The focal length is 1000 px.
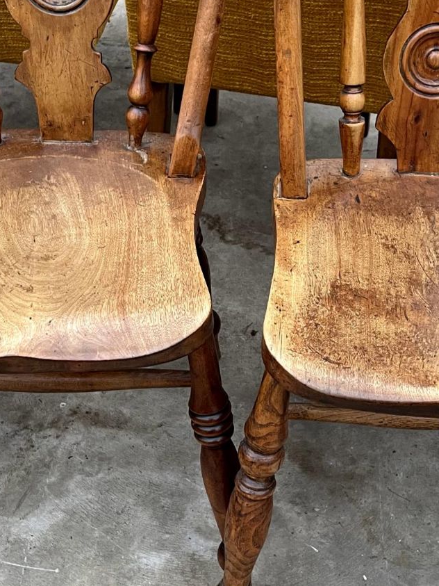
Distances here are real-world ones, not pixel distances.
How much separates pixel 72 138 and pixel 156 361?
1.43 feet

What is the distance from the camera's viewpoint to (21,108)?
7.76 ft

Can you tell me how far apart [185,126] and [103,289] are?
0.28m

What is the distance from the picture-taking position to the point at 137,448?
1.67m

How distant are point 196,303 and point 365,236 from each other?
246mm

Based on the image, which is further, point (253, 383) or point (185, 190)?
point (253, 383)

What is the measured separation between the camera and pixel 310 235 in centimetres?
126

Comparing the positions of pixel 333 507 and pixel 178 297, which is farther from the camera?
pixel 333 507

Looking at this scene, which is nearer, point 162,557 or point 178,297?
point 178,297

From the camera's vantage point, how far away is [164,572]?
58.7 inches

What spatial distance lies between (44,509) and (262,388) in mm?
550

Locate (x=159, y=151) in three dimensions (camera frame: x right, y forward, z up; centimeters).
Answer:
(-8, 141, 20)

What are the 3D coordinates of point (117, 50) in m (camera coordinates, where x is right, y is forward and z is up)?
(-0.27, 2.60, 0.63)

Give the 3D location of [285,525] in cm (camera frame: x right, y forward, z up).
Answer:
(10, 155, -36)

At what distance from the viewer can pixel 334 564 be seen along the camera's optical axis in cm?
150

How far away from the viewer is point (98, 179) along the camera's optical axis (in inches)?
53.6

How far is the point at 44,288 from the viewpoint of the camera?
119cm

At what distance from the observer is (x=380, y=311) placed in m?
1.16

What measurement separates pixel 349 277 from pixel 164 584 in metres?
0.57

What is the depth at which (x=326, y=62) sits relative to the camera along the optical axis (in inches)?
67.6

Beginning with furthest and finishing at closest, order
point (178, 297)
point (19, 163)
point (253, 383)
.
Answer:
point (253, 383) > point (19, 163) > point (178, 297)

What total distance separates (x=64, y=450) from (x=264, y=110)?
43.8 inches

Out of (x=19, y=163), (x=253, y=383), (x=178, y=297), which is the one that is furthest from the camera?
(x=253, y=383)
